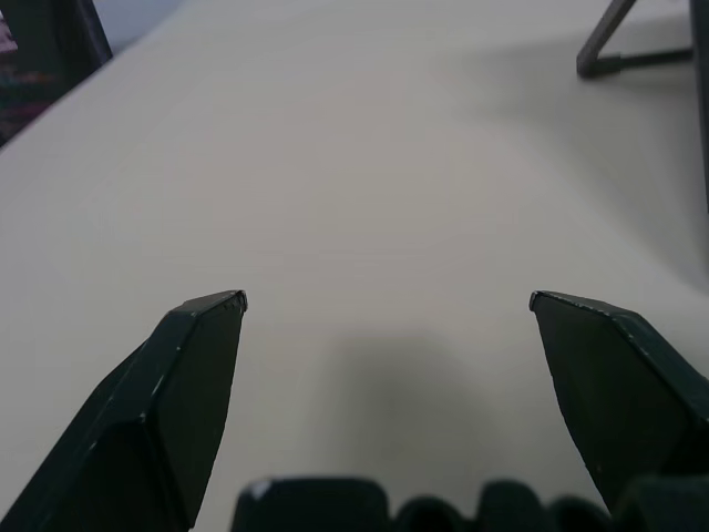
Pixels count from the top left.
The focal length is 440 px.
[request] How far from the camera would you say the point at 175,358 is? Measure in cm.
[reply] 6.5
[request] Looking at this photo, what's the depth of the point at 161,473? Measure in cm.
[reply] 6.2
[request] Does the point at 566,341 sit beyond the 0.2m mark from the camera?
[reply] no
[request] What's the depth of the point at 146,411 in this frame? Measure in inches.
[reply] 2.3
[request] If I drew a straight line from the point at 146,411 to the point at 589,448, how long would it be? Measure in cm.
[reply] 7.5
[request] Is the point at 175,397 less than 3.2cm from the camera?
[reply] no
